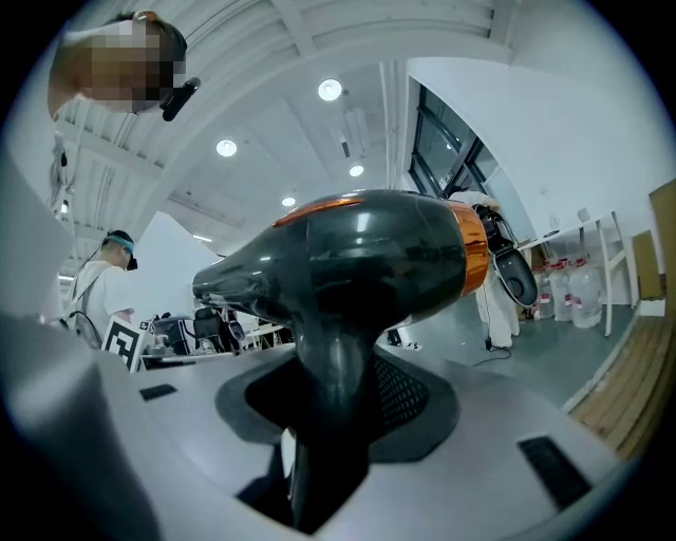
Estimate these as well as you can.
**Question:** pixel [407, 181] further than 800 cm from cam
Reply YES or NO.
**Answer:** NO

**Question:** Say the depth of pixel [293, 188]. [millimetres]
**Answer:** 6392

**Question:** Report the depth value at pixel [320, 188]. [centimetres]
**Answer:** 685.4

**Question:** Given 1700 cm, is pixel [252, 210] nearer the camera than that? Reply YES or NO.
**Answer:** YES

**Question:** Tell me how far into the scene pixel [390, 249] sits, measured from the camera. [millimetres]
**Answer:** 80

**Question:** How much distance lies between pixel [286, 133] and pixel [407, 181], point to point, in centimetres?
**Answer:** 444.8

